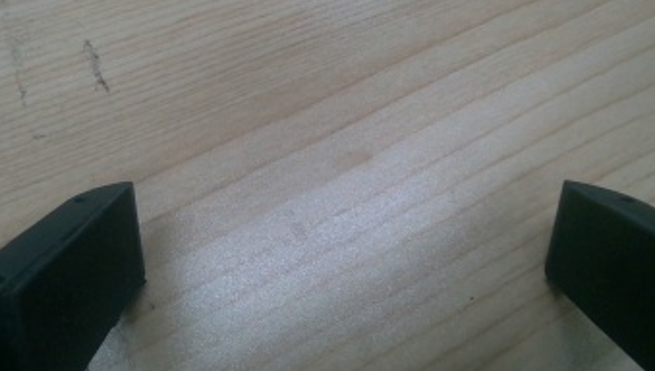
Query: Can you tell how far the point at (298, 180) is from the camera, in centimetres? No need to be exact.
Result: 11 centimetres
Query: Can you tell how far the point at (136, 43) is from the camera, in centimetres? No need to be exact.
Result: 12 centimetres
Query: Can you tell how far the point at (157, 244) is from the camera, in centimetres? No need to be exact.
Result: 10 centimetres
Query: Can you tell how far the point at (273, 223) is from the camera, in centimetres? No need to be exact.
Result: 10 centimetres
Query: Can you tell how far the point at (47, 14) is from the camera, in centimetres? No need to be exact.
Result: 12 centimetres
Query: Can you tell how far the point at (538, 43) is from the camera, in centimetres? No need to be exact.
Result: 13 centimetres
